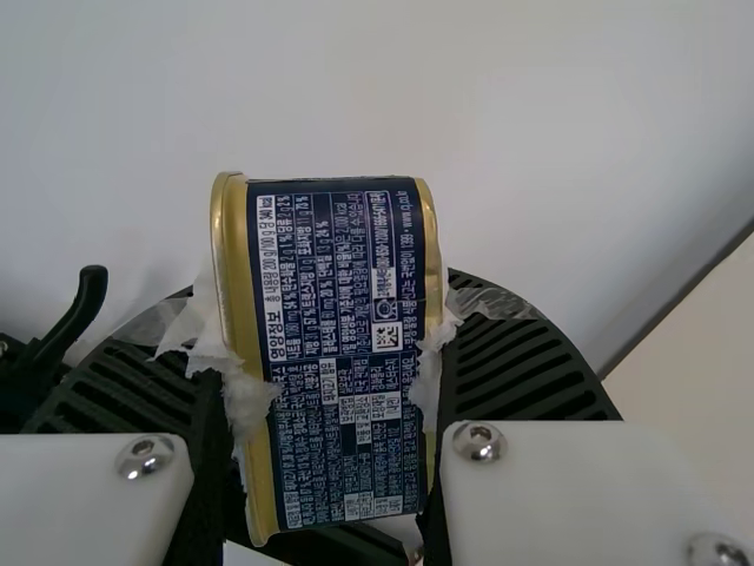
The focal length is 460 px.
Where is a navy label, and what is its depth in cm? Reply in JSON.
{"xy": [336, 247], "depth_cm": 9.7}
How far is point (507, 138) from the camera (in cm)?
33.9
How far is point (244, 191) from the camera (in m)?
0.095
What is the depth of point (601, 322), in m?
0.420
